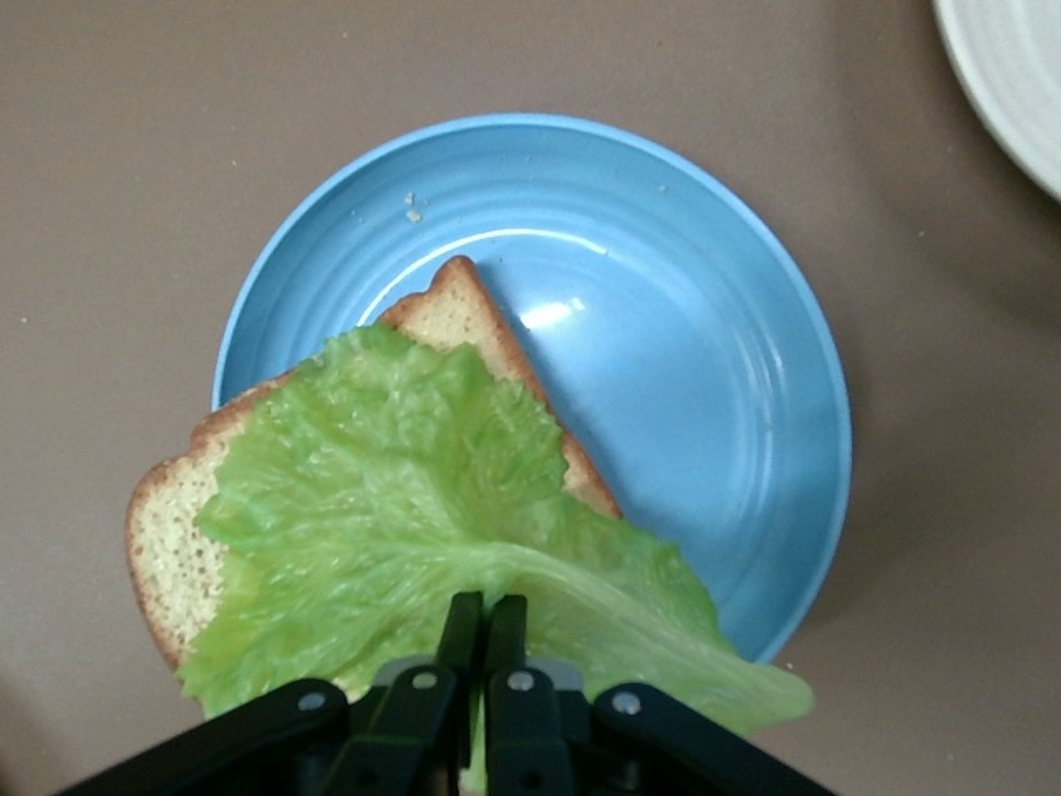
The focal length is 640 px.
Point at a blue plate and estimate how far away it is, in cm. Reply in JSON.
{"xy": [713, 383], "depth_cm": 20.2}
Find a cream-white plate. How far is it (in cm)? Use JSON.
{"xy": [1013, 67], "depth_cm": 16.9}
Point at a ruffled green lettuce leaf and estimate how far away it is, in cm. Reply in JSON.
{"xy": [400, 513], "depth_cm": 16.1}
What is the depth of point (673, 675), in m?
0.145
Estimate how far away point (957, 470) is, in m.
0.198
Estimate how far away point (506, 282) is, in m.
0.214
